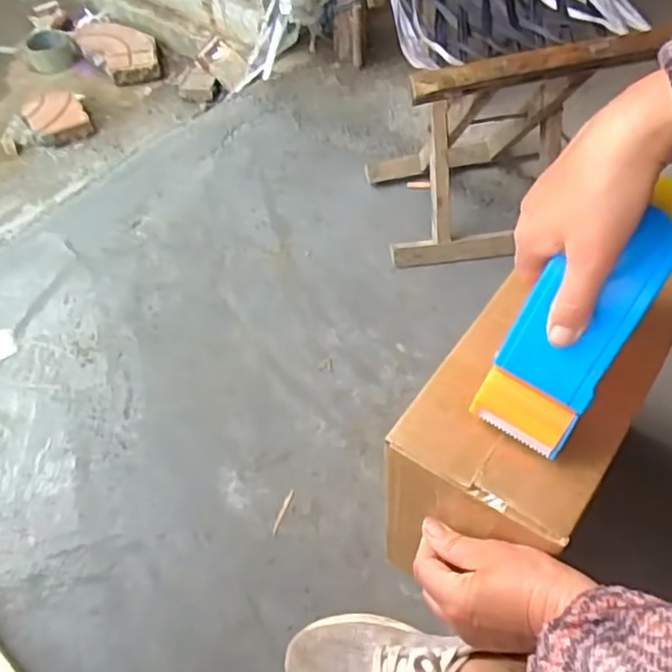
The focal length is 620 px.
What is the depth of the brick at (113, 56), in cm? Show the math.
Edges: (77, 44), (157, 44)
Physical span ≈ 15.6 cm
Span in the image = 157 - 77 = 80 px
Distance from the camera = focal length * physical span / span in the image = 620 * 15.6 / 80 = 120.9 cm
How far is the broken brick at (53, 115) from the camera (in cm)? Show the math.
Edges: (31, 131), (83, 105)
Physical span ≈ 10.3 cm
Span in the image = sqrt((83 - 31)^2 + (131 - 105)^2) = 58 px
Distance from the camera = focal length * physical span / span in the image = 620 * 10.3 / 58 = 110.1 cm
